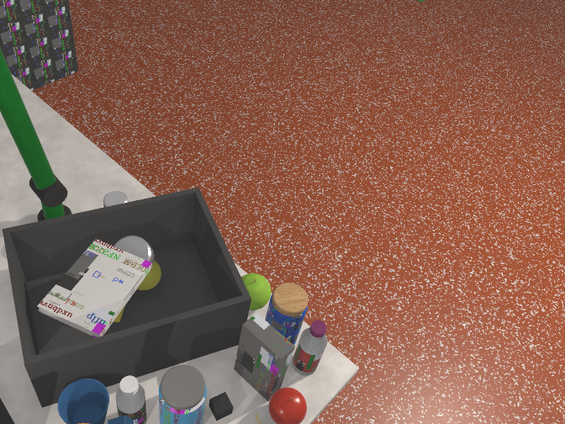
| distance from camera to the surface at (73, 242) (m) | 1.140 |
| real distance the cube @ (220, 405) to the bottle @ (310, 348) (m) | 0.198 |
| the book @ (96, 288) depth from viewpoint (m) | 1.036 |
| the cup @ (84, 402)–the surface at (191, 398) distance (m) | 0.241 |
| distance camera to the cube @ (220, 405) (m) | 1.027 |
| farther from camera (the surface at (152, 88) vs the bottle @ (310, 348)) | surface at (152, 88) |
